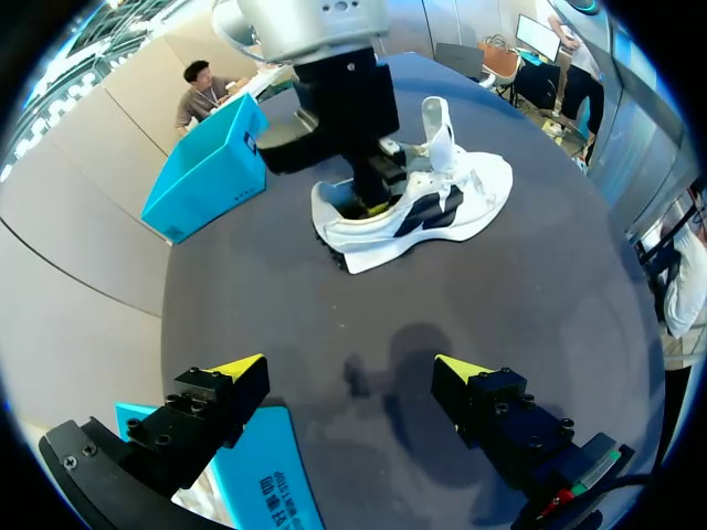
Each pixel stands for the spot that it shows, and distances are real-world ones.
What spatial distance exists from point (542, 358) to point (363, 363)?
227mm

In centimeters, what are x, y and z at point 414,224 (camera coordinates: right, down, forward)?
(7.3, -5.3, 25.9)

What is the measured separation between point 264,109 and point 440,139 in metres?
0.823

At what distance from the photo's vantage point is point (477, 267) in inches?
10.56

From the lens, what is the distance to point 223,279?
0.385 m

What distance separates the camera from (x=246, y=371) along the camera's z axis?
0.087 meters

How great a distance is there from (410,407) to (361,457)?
0.289ft

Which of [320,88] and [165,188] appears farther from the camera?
[165,188]

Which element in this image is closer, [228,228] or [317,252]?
[317,252]

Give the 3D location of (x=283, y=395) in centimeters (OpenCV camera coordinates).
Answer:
(-9.1, 16.8, 27.1)

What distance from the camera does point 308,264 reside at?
0.342 metres

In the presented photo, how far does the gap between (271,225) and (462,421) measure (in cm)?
40.5

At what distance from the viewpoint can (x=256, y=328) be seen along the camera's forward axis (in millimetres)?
324

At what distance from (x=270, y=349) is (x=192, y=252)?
0.334 meters

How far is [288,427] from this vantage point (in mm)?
245

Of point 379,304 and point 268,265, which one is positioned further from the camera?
point 268,265

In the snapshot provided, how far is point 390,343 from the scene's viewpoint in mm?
264

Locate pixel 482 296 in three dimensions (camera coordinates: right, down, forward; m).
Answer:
(0.160, 0.032, 0.253)

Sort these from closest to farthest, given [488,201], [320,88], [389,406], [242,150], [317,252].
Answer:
[320,88], [389,406], [488,201], [317,252], [242,150]

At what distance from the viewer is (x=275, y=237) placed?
1.262 feet

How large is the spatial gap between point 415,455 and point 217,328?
0.358 m

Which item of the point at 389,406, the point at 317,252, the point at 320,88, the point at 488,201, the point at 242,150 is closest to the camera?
the point at 320,88

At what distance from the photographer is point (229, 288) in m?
0.372
